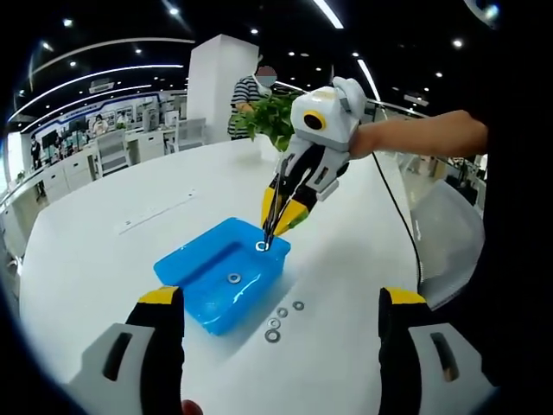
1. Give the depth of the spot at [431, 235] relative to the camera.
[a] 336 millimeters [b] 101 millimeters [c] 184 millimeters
[a]
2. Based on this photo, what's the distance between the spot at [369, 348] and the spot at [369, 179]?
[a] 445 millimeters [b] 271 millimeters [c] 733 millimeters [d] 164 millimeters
[c]
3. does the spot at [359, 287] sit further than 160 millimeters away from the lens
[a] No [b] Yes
[b]
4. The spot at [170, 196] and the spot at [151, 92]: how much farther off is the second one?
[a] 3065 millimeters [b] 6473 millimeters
[a]
